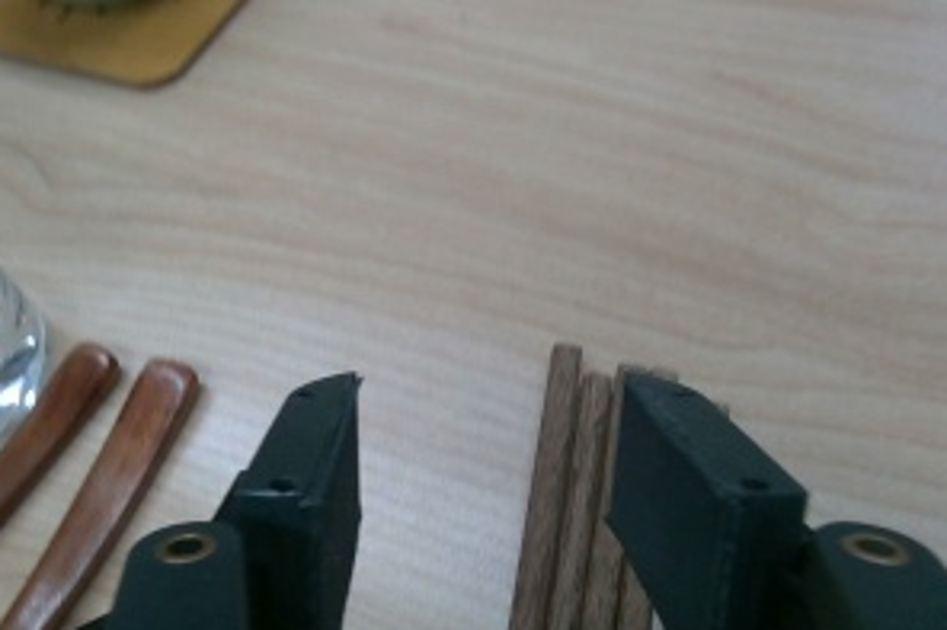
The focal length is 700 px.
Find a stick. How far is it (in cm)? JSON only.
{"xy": [161, 398], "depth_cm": 17.5}
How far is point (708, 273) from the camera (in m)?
0.182
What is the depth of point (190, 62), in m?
0.250
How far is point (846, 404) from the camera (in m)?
0.160
